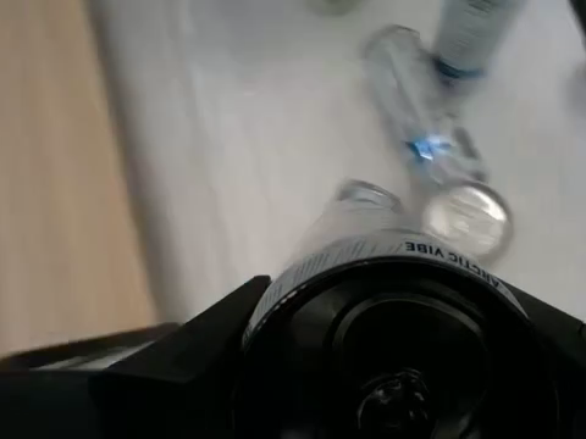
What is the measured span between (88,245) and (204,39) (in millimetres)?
249

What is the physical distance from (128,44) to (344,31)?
0.795ft

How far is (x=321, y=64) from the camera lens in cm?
41.3

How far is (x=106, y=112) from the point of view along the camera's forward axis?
1.287ft

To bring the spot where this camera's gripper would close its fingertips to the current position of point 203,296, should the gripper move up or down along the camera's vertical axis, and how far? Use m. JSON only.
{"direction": "down", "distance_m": 0.054}

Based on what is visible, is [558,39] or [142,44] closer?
[558,39]

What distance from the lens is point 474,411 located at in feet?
0.226

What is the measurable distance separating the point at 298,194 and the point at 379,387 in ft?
1.067

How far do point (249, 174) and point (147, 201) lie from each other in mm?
105

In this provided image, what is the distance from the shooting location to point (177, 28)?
0.452m

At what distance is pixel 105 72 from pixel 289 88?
184mm

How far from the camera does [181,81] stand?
1.435ft

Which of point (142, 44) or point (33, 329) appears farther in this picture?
point (142, 44)

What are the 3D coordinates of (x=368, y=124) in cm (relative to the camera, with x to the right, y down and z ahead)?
(7.6, -9.4, 39.0)

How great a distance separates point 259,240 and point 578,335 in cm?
33.1

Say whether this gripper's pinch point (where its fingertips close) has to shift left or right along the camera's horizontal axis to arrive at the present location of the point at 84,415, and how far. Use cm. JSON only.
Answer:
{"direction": "left", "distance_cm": 4.0}

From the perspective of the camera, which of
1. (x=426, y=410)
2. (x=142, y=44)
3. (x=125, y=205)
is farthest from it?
(x=142, y=44)

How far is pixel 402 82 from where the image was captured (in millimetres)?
336

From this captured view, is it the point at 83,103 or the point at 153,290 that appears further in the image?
the point at 83,103

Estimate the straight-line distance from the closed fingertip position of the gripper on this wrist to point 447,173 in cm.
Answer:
23.6

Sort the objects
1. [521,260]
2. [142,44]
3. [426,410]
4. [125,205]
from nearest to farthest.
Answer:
[426,410], [521,260], [125,205], [142,44]

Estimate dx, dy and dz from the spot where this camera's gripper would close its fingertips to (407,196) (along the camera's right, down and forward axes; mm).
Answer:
(89, -42, 260)

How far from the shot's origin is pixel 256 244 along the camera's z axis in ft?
1.265

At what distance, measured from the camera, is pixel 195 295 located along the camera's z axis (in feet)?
1.266

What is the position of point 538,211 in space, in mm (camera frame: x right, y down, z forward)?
(227, -7, 344)

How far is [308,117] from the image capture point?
0.403 meters

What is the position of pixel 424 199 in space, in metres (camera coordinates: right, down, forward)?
(0.125, -0.019, 0.365)
